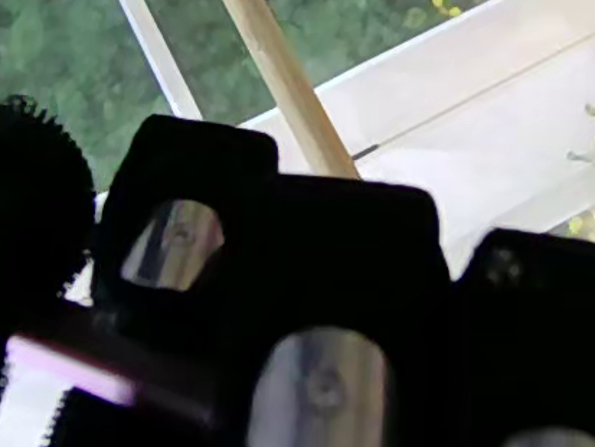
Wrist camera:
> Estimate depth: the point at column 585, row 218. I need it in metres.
The camera is separated from the point at column 585, row 218 by 0.46 m.
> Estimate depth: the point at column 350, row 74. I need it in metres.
The camera is separated from the point at column 350, row 74 by 0.46 m.
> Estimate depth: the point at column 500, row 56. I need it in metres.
The camera is separated from the point at column 500, row 56 by 0.47 m.
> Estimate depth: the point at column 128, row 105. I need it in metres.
The camera is separated from the point at column 128, row 105 by 0.44 m.
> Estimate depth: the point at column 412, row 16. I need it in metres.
The camera is separated from the point at column 412, row 16 by 0.47 m.
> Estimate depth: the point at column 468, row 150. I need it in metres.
The camera is separated from the point at column 468, row 150 by 0.46 m.
